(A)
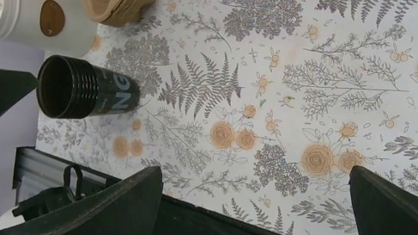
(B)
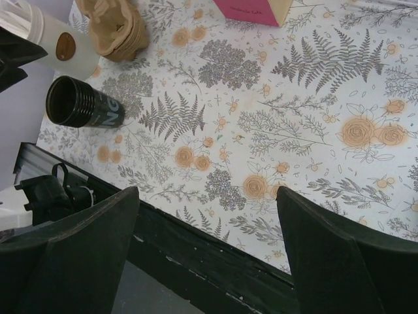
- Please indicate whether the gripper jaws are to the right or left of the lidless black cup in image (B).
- Right
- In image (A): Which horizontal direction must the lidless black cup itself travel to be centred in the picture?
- Right
